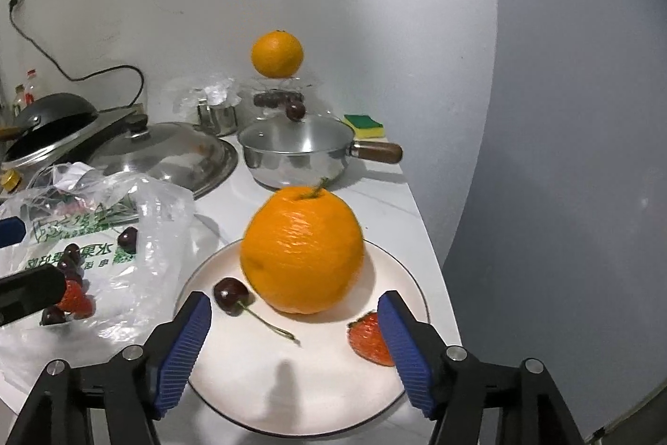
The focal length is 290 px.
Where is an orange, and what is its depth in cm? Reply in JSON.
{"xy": [302, 247], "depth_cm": 17.9}
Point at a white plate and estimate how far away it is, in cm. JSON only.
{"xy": [268, 384], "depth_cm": 17.5}
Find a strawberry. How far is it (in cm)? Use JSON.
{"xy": [364, 335], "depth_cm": 17.5}
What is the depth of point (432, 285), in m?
0.251
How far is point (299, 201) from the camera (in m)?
0.195
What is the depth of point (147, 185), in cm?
27.8
